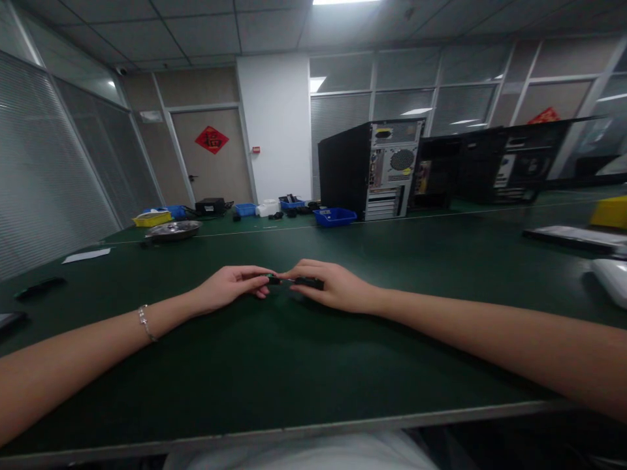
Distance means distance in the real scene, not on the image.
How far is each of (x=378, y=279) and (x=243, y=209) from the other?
713mm

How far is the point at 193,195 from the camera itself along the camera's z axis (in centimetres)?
329.2

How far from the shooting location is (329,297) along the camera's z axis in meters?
0.291

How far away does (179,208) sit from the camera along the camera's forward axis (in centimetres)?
103.7

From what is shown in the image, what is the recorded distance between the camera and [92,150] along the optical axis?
88.83 inches

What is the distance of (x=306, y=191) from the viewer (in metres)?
3.529

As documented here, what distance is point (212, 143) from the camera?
2.790m

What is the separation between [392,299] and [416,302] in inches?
0.94

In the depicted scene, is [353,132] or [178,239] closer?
[178,239]

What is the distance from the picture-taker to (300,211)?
3.182ft

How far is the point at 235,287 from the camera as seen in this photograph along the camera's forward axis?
28.6cm

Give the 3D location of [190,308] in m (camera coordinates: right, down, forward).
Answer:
(-0.160, 0.129, 0.244)

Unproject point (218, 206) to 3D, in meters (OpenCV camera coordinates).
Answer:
(-0.522, -0.210, 1.035)

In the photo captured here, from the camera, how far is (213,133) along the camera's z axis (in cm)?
268.8

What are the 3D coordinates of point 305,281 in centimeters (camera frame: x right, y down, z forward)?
(-1.5, 9.7, 32.9)

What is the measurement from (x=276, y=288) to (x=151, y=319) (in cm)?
18.1

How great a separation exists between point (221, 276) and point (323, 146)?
936 millimetres

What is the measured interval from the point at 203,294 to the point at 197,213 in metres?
0.906

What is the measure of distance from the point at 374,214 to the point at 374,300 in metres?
0.604
